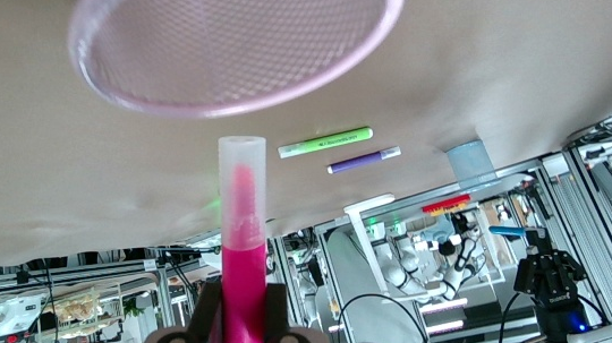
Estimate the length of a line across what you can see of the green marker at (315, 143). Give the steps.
Real size ≈ 13.0 cm
Edges: (279, 152), (372, 131)
Size in pixels = √((372 − 279)² + (152 − 131)²) = 95 px
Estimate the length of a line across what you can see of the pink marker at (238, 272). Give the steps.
Real size ≈ 1.3 cm
Edges: (223, 273), (264, 272)
Size in pixels = √((264 − 223)² + (273 − 272)²) = 41 px
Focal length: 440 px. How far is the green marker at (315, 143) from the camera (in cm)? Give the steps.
Depth = focal length × real size / size in pixels = 440 × 13.0 / 95 = 60.2 cm
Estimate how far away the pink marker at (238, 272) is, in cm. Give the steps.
Depth = focal length × real size / size in pixels = 440 × 1.3 / 41 = 14.0 cm
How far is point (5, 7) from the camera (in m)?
0.215
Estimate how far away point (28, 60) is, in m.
0.261
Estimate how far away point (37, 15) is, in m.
0.226
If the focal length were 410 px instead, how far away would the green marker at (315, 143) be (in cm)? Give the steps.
Depth = focal length × real size / size in pixels = 410 × 13.0 / 95 = 56.1 cm
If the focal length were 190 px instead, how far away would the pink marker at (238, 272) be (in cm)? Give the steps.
Depth = focal length × real size / size in pixels = 190 × 1.3 / 41 = 6.0 cm
